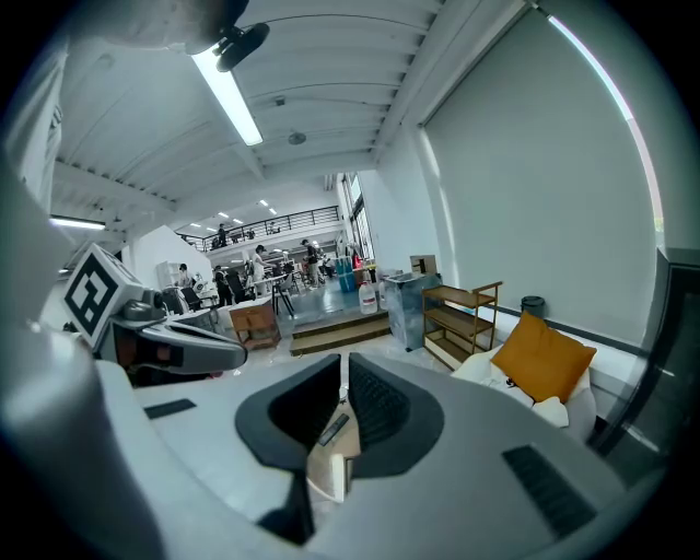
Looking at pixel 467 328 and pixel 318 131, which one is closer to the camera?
pixel 467 328

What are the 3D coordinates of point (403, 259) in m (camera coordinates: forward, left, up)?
(2.600, -0.865, 0.263)

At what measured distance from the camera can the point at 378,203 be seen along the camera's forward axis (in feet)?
9.92

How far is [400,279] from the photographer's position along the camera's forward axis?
199.3cm

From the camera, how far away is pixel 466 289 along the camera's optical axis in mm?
1620

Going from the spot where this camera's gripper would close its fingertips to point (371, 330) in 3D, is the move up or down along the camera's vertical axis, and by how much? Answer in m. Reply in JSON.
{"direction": "down", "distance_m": 0.714}

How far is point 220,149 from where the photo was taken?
1360 millimetres

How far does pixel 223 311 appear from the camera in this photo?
2.71 m

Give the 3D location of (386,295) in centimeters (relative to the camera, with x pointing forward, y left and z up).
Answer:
(210.1, -47.9, -25.7)

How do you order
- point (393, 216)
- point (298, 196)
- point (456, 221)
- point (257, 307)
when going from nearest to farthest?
point (456, 221), point (257, 307), point (393, 216), point (298, 196)

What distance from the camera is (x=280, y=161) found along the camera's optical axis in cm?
221.5

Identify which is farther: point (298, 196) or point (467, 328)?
point (298, 196)

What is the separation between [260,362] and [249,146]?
2869 mm

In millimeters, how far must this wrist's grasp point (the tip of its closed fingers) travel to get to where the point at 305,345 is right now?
2318

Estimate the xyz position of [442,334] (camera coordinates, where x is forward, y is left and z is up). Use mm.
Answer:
(1678, -1051, -659)

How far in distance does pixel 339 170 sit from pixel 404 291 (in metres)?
2.25

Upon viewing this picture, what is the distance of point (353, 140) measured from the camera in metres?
2.10

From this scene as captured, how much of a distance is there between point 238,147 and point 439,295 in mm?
2672

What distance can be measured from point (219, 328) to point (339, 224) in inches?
169.27

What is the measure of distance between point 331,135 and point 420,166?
1302mm

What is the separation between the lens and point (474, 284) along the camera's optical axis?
4.918 feet

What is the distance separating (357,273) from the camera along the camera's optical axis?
434.8 cm

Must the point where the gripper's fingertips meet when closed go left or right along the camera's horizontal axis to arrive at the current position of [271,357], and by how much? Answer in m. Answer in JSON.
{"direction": "left", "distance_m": 1.104}

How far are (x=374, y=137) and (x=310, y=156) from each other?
107.4 cm

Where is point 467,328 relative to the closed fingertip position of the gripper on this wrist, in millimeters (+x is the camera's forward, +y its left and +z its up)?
(1007, -936, -362)

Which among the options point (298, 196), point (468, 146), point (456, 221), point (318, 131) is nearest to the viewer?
point (468, 146)

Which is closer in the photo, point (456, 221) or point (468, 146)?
point (468, 146)
